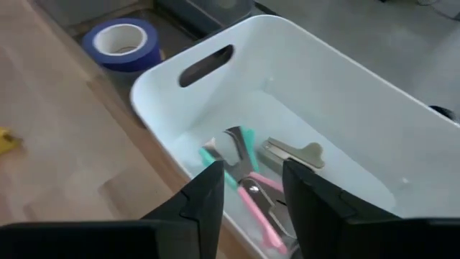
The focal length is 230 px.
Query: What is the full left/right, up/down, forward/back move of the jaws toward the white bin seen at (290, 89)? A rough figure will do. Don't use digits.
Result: right: forty-two millimetres, up: thirteen millimetres, forward: one hundred twenty-nine millimetres
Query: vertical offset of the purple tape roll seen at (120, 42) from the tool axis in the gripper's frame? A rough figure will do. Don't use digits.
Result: up: fifty-six millimetres
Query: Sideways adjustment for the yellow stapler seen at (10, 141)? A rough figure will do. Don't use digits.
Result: left: two hundred one millimetres
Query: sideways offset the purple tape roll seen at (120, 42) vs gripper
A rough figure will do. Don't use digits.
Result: left: one hundred nineteen millimetres
